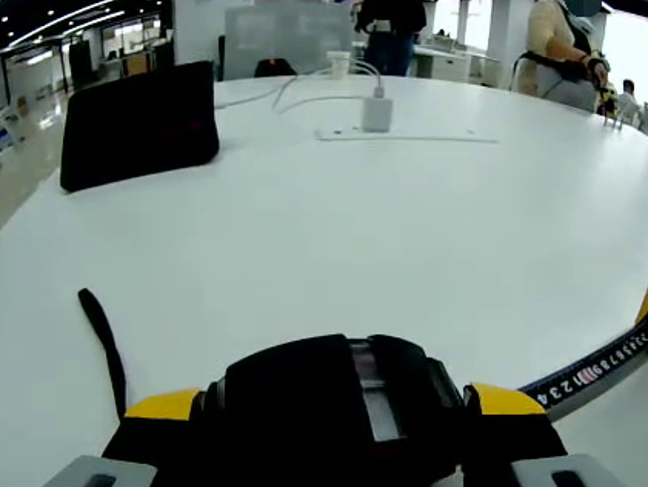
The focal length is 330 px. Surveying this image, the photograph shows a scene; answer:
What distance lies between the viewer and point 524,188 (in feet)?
1.170

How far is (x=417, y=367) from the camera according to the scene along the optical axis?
8.0 centimetres

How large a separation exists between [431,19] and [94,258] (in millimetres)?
7125

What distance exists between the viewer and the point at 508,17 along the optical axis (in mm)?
3986

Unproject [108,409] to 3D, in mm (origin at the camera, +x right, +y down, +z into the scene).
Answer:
(-125, 94, 139)

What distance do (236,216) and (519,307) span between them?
25.5 cm

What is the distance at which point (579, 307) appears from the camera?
19.7cm

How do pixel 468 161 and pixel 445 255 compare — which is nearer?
pixel 445 255

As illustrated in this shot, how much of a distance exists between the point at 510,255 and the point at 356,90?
0.674m

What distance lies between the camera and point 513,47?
4.276m

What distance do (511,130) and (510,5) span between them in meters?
5.819

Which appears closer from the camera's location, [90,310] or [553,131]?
[90,310]

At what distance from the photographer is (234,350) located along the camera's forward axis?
186mm

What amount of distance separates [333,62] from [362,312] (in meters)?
0.846

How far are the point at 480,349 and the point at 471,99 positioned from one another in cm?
86.1

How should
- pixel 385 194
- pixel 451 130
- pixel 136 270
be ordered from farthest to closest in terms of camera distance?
pixel 451 130
pixel 385 194
pixel 136 270

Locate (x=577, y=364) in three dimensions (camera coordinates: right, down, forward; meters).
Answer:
(0.168, 0.082, 0.157)

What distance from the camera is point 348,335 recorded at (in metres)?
0.195

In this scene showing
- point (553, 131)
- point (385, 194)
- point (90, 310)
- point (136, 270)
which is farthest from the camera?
point (553, 131)

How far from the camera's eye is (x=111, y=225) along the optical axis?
0.291m

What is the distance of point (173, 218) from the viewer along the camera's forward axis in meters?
0.299

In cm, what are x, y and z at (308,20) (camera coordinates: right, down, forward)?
(-6.7, -79.4, 96.8)

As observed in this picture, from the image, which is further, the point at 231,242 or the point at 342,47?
the point at 342,47
